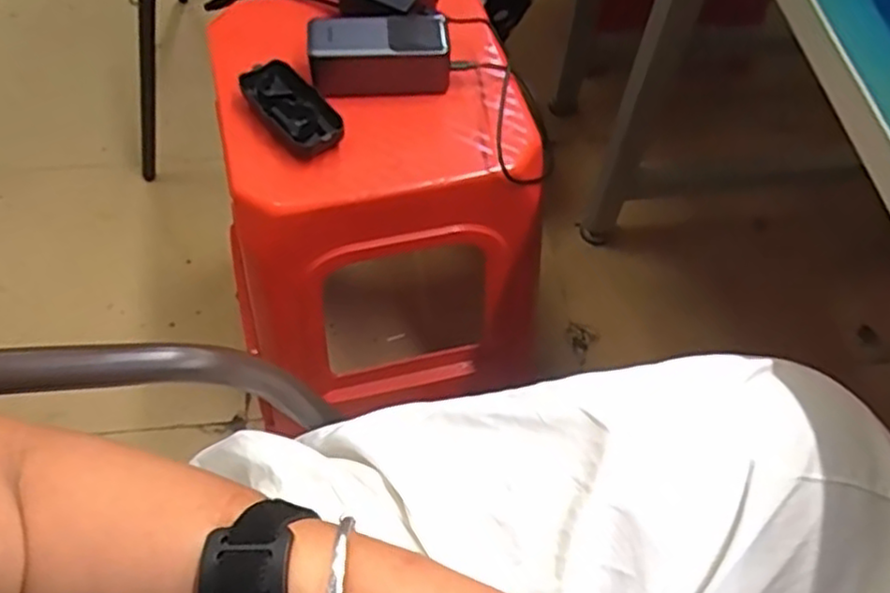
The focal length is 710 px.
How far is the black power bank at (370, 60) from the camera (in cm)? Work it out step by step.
Opposite edges: (307, 57), (450, 52)
Real span ≈ 13.8 cm
Span in pixels = sqrt((450 - 307)^2 + (57 - 52)^2) = 143 px
Distance = focal length * real span / span in pixels = 710 * 13.8 / 143 = 68.5 cm
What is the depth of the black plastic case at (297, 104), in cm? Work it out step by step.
Opposite edges: (252, 68), (329, 149)
Real span ≈ 10.5 cm
Span in pixels = sqrt((329 - 252)^2 + (149 - 68)^2) = 112 px
Distance = focal length * real span / span in pixels = 710 * 10.5 / 112 = 66.6 cm
